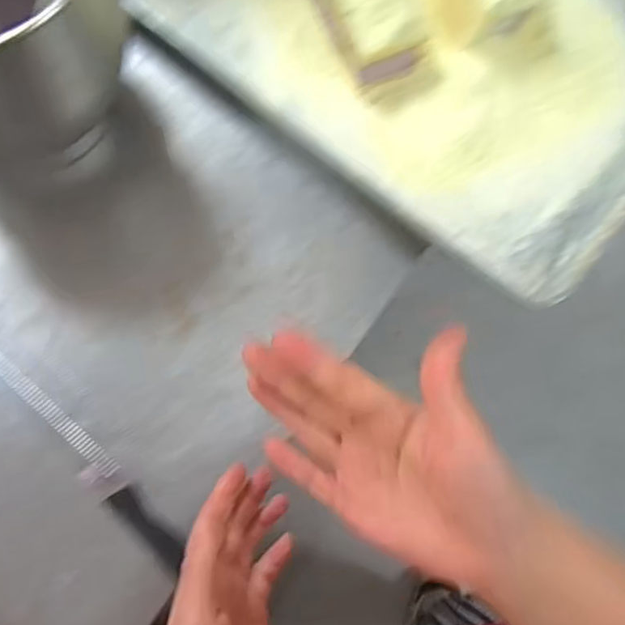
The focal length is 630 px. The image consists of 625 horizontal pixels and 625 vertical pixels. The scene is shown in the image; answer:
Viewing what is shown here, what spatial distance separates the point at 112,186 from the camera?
64.0cm

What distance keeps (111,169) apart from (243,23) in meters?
0.195

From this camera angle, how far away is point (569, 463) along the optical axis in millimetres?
1424

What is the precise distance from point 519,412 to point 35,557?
1.156 metres

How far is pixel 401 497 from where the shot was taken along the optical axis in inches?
12.32

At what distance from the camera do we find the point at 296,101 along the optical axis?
0.600 metres

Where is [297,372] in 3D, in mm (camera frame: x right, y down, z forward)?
(-8, 30, 304)

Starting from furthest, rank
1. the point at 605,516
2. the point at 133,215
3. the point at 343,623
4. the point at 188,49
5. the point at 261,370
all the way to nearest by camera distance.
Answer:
the point at 605,516
the point at 343,623
the point at 133,215
the point at 188,49
the point at 261,370

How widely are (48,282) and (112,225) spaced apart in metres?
0.089

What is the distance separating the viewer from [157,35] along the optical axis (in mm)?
589

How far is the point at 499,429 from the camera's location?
56.31 inches

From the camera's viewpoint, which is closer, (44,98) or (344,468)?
(344,468)

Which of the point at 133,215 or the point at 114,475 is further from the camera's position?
the point at 133,215

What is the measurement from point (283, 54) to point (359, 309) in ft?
0.854

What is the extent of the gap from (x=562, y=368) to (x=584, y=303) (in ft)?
0.482

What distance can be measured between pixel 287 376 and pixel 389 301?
0.978 ft

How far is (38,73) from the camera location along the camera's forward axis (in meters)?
0.467

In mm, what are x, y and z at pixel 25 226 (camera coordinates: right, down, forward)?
(-287, -85, 600)

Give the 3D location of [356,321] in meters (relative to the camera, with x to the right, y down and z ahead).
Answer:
(0.038, 0.009, 0.585)

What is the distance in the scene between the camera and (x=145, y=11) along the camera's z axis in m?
0.585

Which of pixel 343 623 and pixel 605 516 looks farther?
pixel 605 516

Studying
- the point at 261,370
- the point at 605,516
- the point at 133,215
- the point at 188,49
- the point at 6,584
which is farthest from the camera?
the point at 605,516

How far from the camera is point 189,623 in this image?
30.9cm
